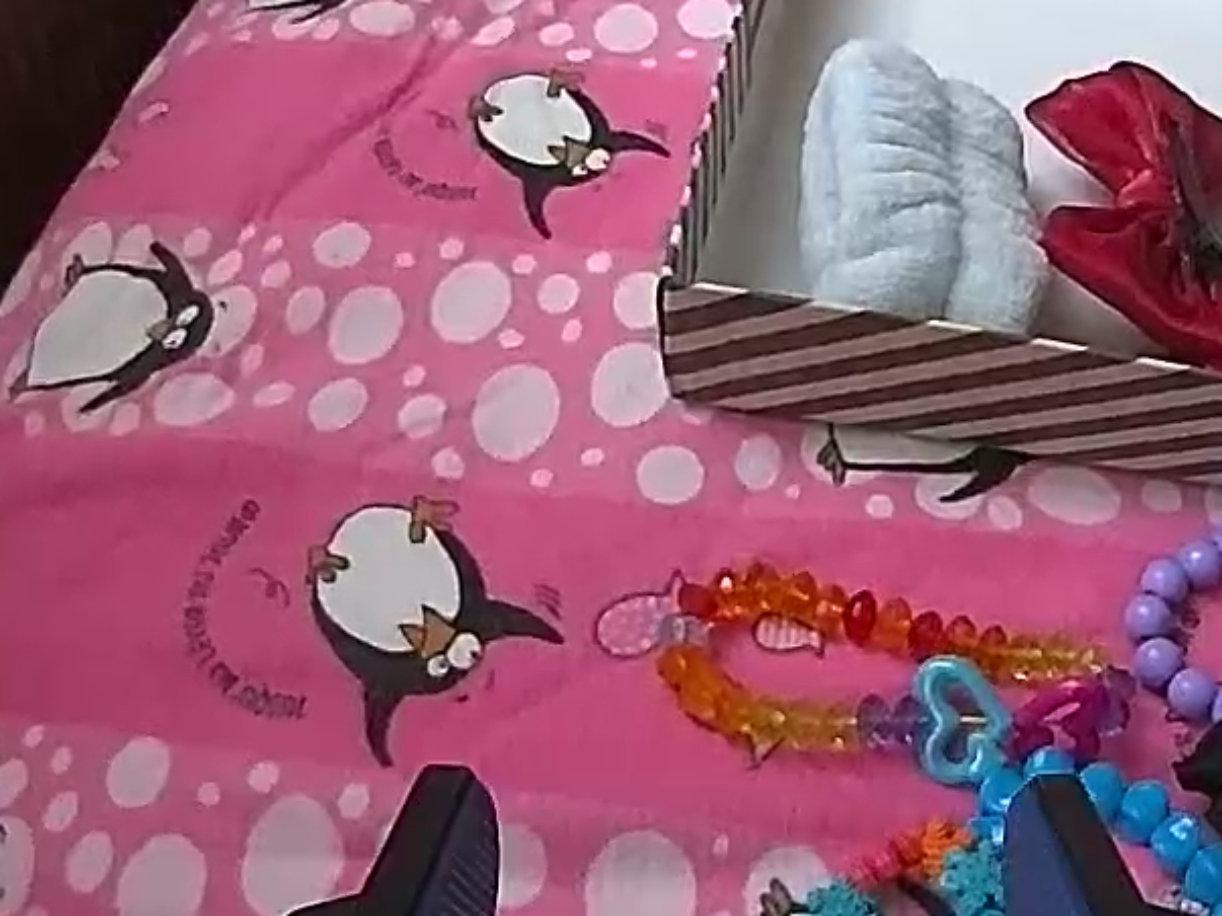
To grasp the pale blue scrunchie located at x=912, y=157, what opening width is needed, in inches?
2 in
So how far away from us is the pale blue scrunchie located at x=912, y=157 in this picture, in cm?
25 cm
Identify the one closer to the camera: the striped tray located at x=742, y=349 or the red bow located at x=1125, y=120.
the striped tray
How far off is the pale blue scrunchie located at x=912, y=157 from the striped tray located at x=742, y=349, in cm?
5 cm
